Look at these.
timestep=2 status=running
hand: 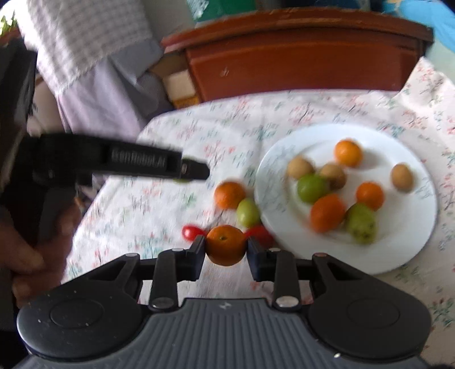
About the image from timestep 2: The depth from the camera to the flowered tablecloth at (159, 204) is 26.3cm.
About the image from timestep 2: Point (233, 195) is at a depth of 21.1cm.
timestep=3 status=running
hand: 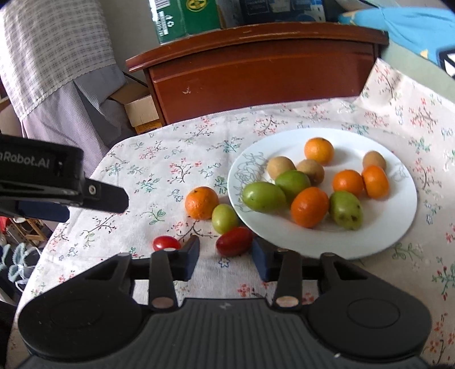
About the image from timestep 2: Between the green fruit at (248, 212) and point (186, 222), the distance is 7.6cm.
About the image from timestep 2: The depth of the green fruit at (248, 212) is 19.5cm.
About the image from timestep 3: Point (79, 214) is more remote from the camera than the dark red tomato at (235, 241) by 9.7cm.
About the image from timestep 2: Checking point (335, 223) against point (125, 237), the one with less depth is point (335, 223).
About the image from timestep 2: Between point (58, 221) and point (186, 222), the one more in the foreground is point (58, 221).
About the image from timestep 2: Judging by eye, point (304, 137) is 25.3cm from the camera.
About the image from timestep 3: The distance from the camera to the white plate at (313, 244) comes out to 14.5cm.
